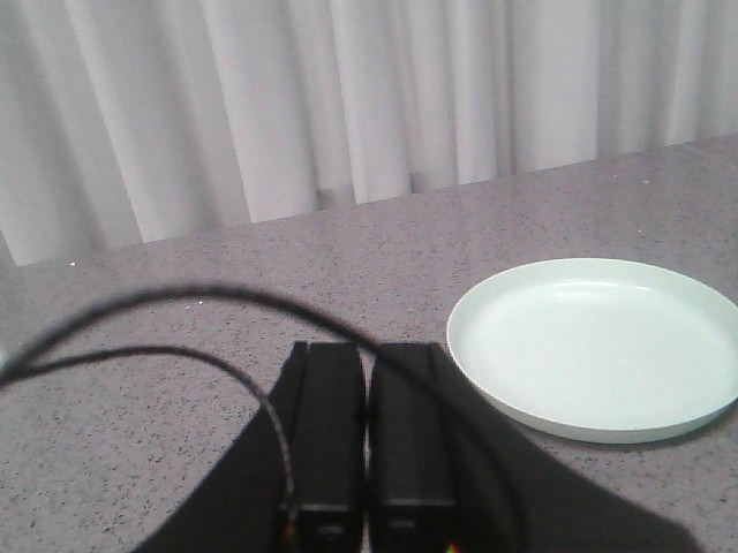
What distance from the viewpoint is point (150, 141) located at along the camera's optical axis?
644 mm

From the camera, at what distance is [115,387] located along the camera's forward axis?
429mm

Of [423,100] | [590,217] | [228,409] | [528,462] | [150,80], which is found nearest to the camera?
[528,462]

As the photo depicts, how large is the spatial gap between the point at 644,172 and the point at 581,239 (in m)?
0.184

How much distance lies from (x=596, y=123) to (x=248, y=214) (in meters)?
0.443

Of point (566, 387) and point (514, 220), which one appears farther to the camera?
point (514, 220)

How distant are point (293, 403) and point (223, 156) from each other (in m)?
0.628

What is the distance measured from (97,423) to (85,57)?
1.257 feet

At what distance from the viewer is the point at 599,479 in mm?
292

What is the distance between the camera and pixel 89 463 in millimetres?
359

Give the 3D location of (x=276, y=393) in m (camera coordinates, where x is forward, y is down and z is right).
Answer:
(0.094, 0.024, -0.016)

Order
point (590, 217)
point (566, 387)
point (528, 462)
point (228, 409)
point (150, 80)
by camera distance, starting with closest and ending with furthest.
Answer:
point (528, 462)
point (566, 387)
point (228, 409)
point (590, 217)
point (150, 80)

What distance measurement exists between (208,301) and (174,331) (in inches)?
1.95

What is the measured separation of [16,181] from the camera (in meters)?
0.647

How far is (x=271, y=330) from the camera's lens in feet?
1.535

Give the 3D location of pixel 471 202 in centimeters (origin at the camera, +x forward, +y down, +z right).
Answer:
(65.3, -5.6, 11.7)

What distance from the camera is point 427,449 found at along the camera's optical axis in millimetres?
86

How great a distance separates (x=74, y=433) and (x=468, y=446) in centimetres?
38.7

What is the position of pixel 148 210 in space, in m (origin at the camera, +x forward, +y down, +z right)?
(0.672, -0.048, -0.262)

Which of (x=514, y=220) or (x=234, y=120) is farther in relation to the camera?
(x=234, y=120)

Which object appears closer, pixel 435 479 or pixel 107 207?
pixel 435 479

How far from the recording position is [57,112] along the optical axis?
648 millimetres

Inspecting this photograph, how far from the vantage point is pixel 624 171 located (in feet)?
2.174
